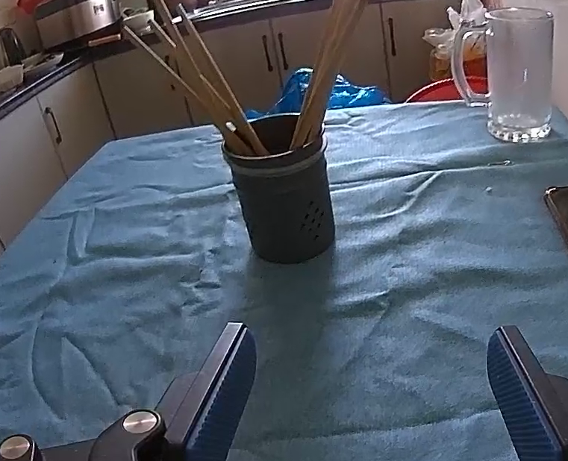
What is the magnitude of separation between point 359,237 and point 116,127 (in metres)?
1.598

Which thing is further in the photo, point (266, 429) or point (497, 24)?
point (497, 24)

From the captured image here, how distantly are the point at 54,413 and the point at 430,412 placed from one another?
0.264 metres

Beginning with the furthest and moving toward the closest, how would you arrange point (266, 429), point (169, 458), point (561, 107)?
1. point (561, 107)
2. point (266, 429)
3. point (169, 458)

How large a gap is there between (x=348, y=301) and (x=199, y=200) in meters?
0.240

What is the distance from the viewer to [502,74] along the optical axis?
456 mm

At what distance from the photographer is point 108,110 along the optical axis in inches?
67.02

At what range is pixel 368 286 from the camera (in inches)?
13.52

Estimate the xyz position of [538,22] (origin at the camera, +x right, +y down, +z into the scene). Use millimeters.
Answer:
(263, -224, 397)

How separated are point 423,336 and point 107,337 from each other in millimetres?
247

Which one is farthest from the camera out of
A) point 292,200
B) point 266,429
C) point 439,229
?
point 439,229

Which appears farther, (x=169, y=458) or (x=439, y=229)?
(x=439, y=229)

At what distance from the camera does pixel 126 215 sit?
0.514 metres

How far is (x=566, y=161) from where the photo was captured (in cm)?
42.3

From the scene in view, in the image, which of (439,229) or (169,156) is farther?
(169,156)

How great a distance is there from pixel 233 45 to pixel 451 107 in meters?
1.091

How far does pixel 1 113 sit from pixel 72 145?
0.360 metres

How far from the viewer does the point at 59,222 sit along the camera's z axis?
0.536 meters

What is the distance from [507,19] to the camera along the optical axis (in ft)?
1.496

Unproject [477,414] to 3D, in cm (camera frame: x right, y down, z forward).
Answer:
(10.7, 10.8, 23.2)

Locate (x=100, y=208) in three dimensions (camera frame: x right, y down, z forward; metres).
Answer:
(-0.232, -0.025, 0.543)

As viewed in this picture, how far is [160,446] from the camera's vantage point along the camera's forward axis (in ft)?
0.252

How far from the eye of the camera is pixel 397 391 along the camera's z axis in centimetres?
26.0
